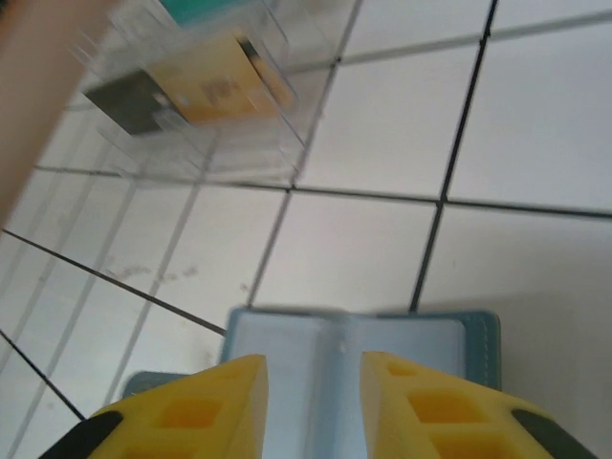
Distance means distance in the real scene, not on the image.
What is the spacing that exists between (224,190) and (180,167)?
0.070 m

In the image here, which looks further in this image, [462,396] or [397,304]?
[397,304]

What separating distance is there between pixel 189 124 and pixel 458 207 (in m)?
0.207

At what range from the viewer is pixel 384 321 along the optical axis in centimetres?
16.5

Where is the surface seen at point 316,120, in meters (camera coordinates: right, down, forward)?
(0.008, -0.077, 0.258)

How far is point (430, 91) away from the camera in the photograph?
0.706ft

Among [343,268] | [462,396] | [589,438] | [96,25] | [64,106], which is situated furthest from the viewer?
[96,25]

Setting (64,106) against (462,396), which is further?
(64,106)

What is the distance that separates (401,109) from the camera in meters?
0.222

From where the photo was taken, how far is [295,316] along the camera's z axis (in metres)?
0.198

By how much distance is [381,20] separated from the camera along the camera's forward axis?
25.9cm

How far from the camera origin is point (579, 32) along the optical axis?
180 mm

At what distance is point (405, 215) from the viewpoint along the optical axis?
0.196 metres

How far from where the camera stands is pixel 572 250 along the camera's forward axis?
150mm

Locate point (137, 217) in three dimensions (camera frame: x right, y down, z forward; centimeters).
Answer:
(-15.4, -1.5, 34.4)

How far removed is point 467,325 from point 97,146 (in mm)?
466

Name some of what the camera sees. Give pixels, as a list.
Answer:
- clear box (191, 96)

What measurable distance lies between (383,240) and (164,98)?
192 millimetres
